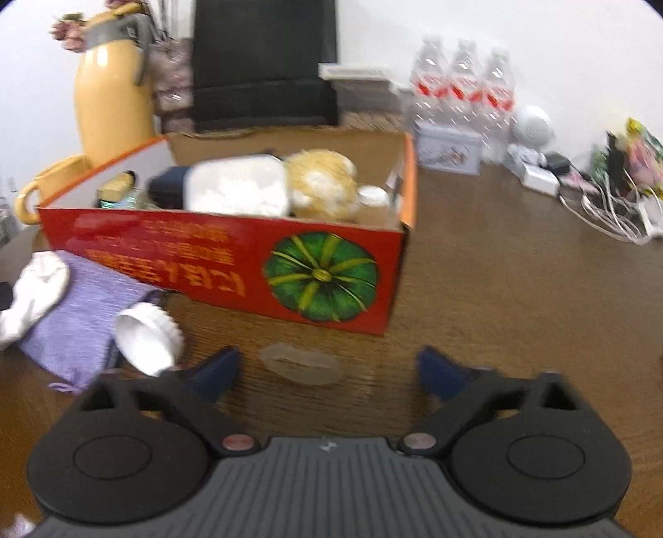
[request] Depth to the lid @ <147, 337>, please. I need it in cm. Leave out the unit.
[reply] 13.9
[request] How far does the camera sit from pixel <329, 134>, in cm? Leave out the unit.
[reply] 32.3
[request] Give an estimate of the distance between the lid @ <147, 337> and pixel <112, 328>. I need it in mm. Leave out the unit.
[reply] 32
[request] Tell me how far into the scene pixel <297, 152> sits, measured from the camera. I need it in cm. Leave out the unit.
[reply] 34.5
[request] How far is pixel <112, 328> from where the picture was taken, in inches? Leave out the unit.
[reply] 5.7
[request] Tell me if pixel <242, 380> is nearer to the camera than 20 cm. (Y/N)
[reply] Y
